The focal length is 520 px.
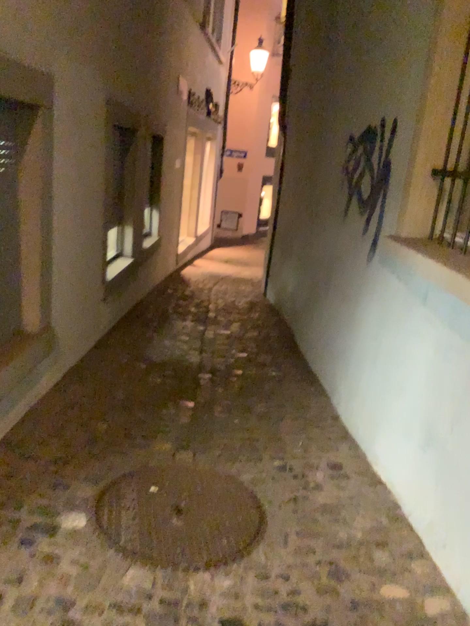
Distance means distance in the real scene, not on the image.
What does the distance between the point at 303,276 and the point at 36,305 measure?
251 centimetres

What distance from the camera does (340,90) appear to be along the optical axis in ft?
12.9

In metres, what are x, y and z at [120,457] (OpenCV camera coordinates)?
(-0.55, 0.73, 2.52)

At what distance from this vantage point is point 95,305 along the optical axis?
13.1 ft

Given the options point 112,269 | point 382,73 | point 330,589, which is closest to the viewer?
point 330,589

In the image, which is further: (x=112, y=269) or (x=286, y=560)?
(x=112, y=269)

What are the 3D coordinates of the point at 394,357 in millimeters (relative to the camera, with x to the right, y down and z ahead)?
(760, 242, 2477)

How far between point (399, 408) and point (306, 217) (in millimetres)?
2709

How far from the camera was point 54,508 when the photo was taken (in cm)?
206

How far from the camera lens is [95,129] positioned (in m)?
3.43

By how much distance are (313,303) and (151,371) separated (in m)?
1.41

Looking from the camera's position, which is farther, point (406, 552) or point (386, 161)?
point (386, 161)

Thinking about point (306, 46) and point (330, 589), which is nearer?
point (330, 589)

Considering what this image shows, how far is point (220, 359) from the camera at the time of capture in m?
4.09

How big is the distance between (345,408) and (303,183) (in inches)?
99.1

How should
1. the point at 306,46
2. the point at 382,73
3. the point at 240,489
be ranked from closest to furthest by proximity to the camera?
the point at 240,489 < the point at 382,73 < the point at 306,46

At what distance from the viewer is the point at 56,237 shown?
9.52ft

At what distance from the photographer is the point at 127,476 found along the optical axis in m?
2.37

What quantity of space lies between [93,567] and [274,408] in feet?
5.52

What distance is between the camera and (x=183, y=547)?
1.94m

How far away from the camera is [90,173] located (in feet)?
11.3

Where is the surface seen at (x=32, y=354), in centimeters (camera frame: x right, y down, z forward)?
(-106, 25, 272)

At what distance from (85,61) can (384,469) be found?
2.79 meters
